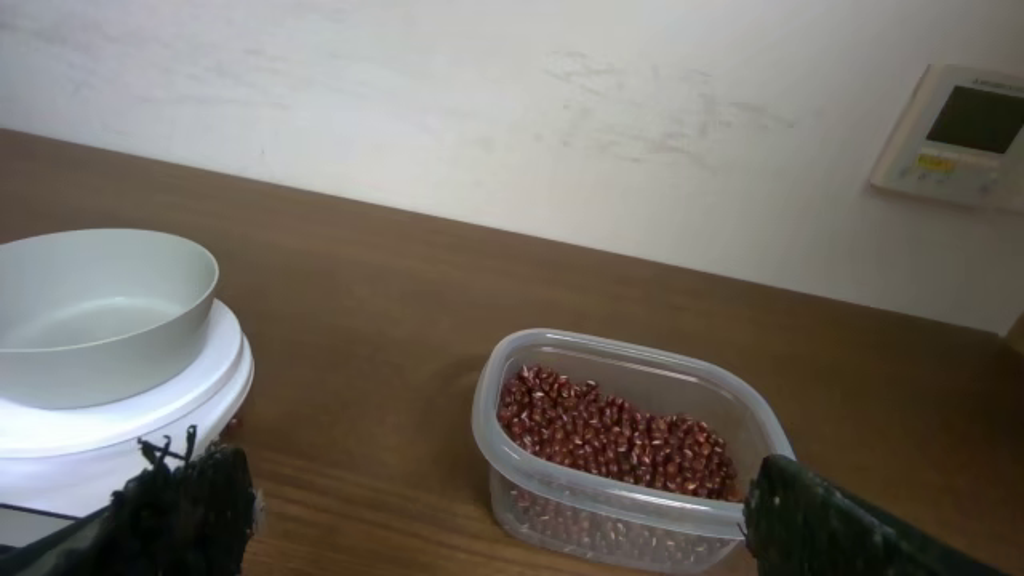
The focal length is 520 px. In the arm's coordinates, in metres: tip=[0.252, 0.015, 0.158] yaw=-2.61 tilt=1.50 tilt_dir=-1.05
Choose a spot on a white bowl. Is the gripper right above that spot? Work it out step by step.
White bowl: pixel (104, 288)
Spot straight below the gripper: below the image
Error right in the image ≈ -0.232 m
Error up in the image ≈ 0.206 m
Image right, in the arm's axes = (cos(yaw), sin(yaw)) = (cos(-2.61), sin(-2.61)) = (-0.862, -0.507)
Image up, in the arm's axes = (-sin(yaw), cos(yaw)) = (0.507, -0.862)
Move = error right · image right + error up · image up = -0.232 · (-0.862, -0.507) + 0.206 · (0.507, -0.862) = (0.304, -0.060) m
Goal = tip + move = (0.252, 0.015) + (0.304, -0.060) = (0.556, -0.045) m
Distance to move = √(0.304² + (-0.060)²) = 0.310 m
Lined up (within 0.02 m)? 0.310 ≥ 0.02, so no
